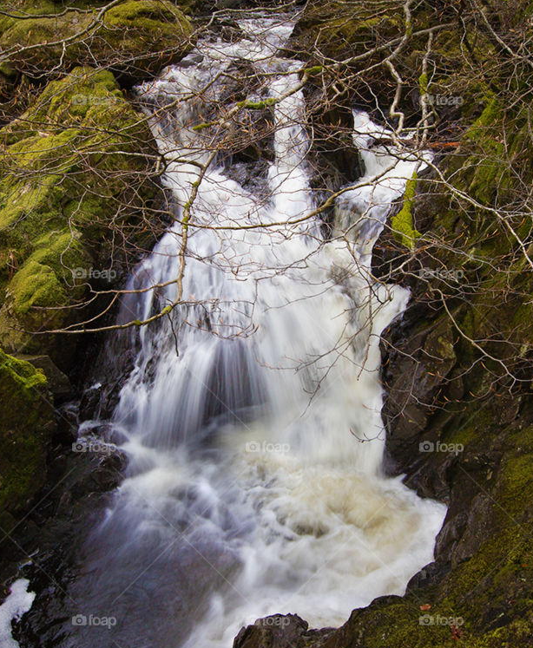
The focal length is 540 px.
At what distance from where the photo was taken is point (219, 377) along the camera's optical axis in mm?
7064

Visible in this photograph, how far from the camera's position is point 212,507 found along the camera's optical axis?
19.4 feet

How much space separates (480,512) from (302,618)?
5.62ft

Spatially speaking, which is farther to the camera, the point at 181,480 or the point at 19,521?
the point at 181,480

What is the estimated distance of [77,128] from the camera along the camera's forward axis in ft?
13.9

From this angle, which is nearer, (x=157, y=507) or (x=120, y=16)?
(x=157, y=507)

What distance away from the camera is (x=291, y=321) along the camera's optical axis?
7.39 m

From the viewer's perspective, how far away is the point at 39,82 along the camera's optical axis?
972 cm

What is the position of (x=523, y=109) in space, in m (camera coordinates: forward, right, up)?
(5.47, 2.53, 2.11)

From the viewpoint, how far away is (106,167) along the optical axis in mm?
7099

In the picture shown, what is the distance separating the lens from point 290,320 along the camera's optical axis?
739 cm

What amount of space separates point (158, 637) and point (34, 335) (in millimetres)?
3717

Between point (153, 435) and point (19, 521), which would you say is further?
point (153, 435)

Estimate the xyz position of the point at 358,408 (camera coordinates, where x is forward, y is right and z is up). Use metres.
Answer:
(6.55, 1.13, -1.04)

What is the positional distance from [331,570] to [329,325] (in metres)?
3.27

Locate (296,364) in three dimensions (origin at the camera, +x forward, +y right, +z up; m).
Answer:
(7.05, 0.39, -0.55)

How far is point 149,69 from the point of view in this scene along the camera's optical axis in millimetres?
9593

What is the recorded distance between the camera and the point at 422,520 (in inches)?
204

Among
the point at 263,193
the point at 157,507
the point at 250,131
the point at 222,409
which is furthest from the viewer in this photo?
the point at 263,193

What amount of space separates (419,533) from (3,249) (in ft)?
20.3

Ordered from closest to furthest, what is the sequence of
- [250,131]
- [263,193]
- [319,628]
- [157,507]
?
1. [319,628]
2. [250,131]
3. [157,507]
4. [263,193]

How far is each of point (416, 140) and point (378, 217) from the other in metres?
3.75

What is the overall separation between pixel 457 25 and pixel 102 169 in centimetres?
480
